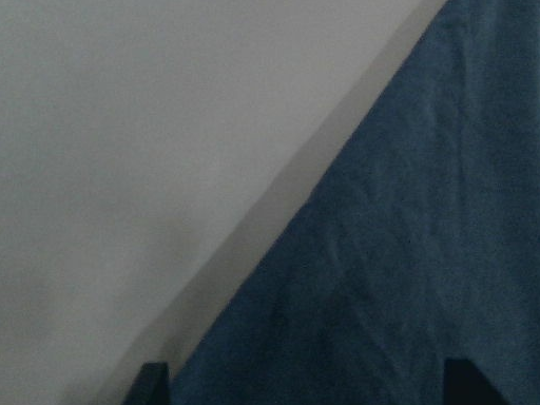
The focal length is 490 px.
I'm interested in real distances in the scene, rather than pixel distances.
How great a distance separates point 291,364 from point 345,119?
0.345 ft

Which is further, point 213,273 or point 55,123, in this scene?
point 213,273

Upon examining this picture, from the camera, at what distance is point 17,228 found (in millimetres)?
153

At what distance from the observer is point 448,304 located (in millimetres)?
223

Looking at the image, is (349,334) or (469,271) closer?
(349,334)

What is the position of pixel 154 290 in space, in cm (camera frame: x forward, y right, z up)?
(17.2, -4.0, -3.1)

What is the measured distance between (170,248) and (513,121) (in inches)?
7.59

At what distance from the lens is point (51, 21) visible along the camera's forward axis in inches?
6.61

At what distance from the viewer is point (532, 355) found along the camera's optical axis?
0.792ft

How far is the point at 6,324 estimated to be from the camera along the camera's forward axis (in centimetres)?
15.0

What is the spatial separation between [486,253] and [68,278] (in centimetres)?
18.9

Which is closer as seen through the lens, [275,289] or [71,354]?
[71,354]

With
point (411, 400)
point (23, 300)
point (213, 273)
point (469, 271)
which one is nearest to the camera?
point (23, 300)

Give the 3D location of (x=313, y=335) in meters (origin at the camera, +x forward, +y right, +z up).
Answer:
(0.194, 0.017, -0.052)

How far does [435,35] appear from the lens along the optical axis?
0.243 metres

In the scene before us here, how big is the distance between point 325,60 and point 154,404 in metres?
0.154

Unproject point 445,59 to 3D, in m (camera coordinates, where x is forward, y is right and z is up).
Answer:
(0.244, 0.088, 0.071)

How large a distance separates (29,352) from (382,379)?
0.134 meters

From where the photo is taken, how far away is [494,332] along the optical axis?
0.235 m

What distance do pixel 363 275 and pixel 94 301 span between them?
0.348 feet

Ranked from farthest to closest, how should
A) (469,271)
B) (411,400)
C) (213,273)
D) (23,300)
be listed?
(469,271) → (411,400) → (213,273) → (23,300)

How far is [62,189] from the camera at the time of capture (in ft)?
0.526

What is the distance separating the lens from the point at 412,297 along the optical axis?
0.215 meters
